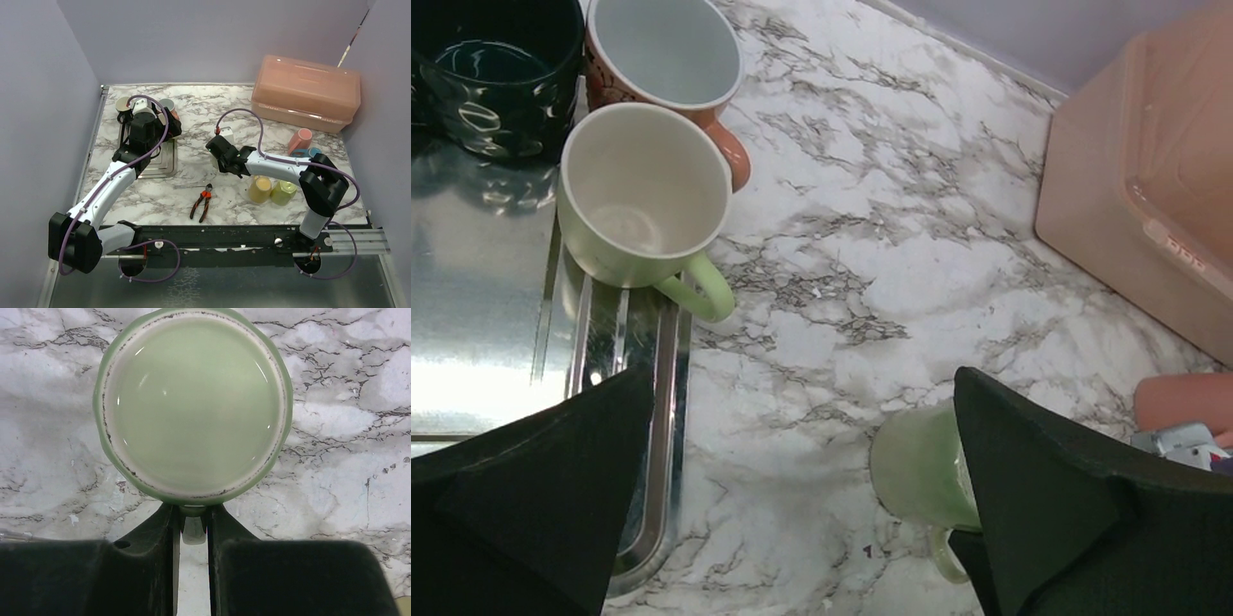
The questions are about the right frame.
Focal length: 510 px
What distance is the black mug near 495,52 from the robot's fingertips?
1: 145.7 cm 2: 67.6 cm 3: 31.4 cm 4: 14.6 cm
3
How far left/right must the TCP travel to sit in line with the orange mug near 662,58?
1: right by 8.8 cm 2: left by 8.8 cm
2
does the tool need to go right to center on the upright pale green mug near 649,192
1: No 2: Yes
1
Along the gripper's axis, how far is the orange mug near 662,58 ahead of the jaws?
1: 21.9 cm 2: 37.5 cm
1
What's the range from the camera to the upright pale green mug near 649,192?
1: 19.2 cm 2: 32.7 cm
2
